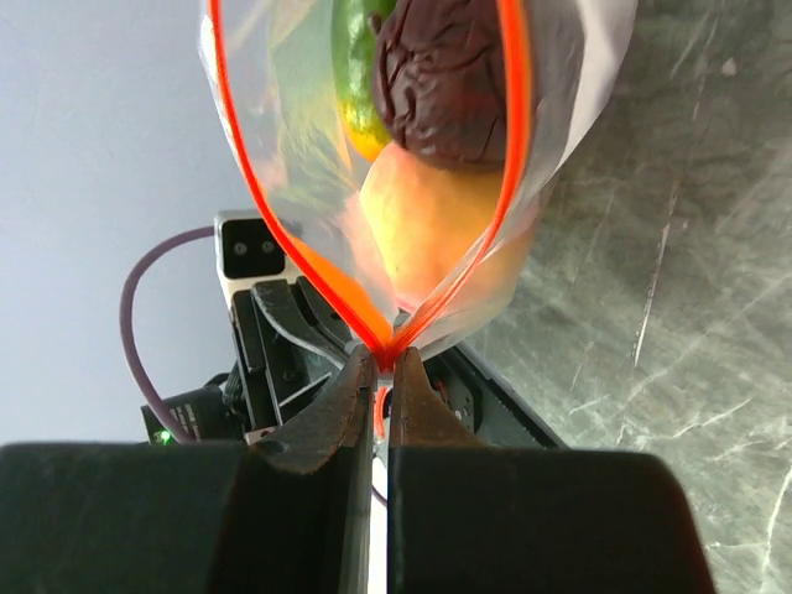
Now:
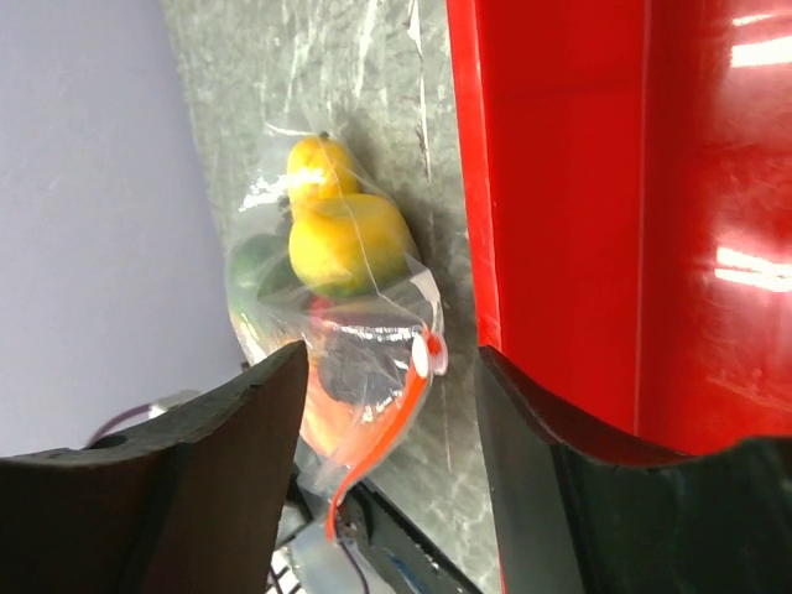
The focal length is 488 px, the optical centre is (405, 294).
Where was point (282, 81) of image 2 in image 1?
out of view
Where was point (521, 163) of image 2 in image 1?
out of view
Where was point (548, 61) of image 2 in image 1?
out of view
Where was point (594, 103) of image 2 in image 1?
out of view
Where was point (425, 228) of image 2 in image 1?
out of view
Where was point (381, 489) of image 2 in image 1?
[503, 377]
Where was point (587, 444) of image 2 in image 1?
on the gripper
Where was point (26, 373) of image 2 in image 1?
[114, 204]
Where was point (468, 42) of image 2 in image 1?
out of view
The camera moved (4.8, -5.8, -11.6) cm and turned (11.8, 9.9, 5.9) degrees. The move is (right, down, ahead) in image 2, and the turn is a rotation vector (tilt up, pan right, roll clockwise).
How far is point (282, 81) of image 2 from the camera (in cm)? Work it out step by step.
Match in image 1: out of view, so can't triangulate
Depth ≈ 40.0 cm
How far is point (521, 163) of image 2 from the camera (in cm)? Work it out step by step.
Match in image 1: out of view, so can't triangulate
Depth ≈ 14.8 cm
